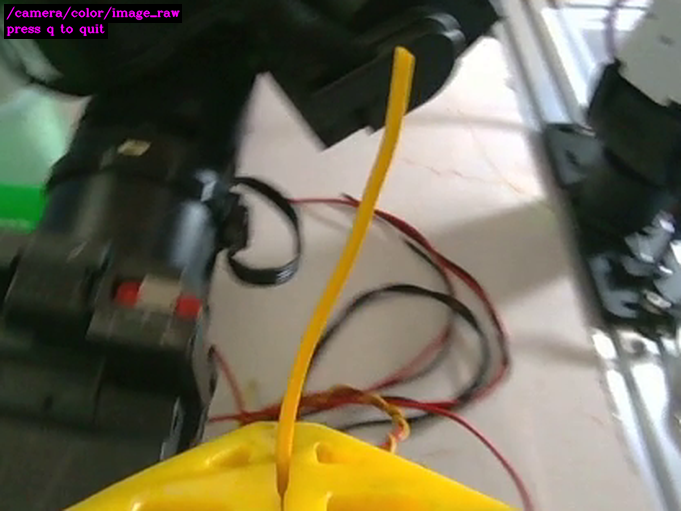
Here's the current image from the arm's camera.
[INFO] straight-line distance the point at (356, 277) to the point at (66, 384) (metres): 0.34
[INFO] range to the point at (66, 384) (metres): 0.15
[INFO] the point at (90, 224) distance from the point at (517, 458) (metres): 0.33
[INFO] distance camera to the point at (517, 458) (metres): 0.41
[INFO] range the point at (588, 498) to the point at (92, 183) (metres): 0.35
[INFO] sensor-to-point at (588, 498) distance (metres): 0.40
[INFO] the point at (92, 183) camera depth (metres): 0.18
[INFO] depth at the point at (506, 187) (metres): 0.55
